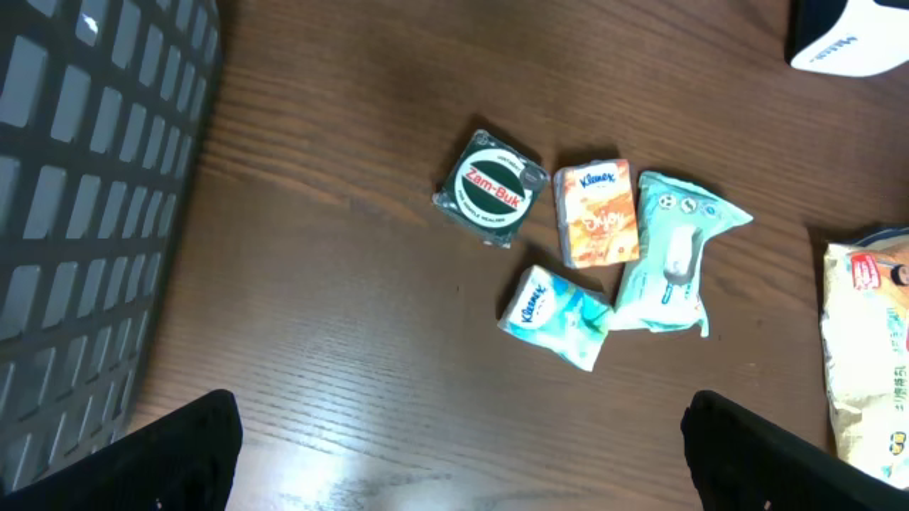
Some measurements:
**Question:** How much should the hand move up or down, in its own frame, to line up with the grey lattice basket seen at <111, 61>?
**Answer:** 6.2 centimetres up.

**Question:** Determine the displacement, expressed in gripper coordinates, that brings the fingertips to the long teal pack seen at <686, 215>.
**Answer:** In the gripper's frame, the offset from the fingertips to the long teal pack seen at <686, 215> is 16.7 centimetres to the right, 4.8 centimetres down and 24.4 centimetres forward.

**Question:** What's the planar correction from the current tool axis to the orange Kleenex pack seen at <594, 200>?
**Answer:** The sideways and vertical offset from the gripper's axis to the orange Kleenex pack seen at <594, 200> is 9.7 centimetres to the right and 3.7 centimetres down.

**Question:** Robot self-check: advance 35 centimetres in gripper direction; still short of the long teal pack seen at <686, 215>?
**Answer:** No

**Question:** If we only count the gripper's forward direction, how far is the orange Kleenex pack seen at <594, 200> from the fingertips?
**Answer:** 24.2 centimetres.

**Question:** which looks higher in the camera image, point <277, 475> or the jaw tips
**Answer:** The jaw tips are higher in the camera image.

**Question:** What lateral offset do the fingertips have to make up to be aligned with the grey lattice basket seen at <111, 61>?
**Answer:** 13.5 centimetres to the left to line up with the grey lattice basket seen at <111, 61>.

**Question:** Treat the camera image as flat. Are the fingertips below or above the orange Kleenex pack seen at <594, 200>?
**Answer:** The fingertips appear below the orange Kleenex pack seen at <594, 200> in the camera image.

